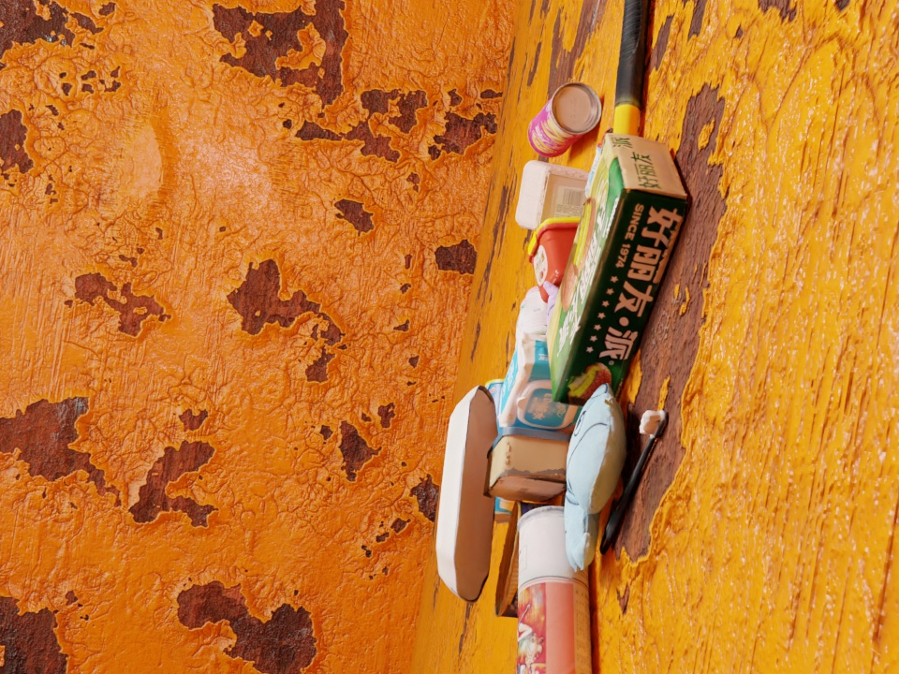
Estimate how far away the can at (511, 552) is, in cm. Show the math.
Edge pixels: (530, 503), (498, 616)
Actual size across the line of sight ≈ 14.1 cm
Size in the image = √((530 - 498)² + (616 - 503)²) = 117 px
Focal length ≈ 860 px
Distance = focal length · actual size / size in the image = 860 · 14.1 / 117 = 103.6 cm
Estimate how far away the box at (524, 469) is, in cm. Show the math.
Edge pixels: (488, 464), (566, 464)
Actual size across the line of sight ≈ 9.1 cm
Size in the image = 566 - 488 = 78 px
Distance = focal length · actual size / size in the image = 860 · 9.1 / 78 = 100.3 cm
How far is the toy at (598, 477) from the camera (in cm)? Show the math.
Edge pixels: (611, 389), (568, 562)
Actual size across the line of sight ≈ 15.9 cm
Size in the image = √((611 - 568)² + (562 - 389)²) = 178 px
Distance = focal length · actual size / size in the image = 860 · 15.9 / 178 = 76.8 cm
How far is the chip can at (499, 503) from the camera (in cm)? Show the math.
Edge pixels: (494, 379), (504, 523)
Actual size across the line of sight ≈ 21.9 cm
Size in the image = √((504 - 494)² + (523 - 379)²) = 144 px
Distance = focal length · actual size / size in the image = 860 · 21.9 / 144 = 130.8 cm
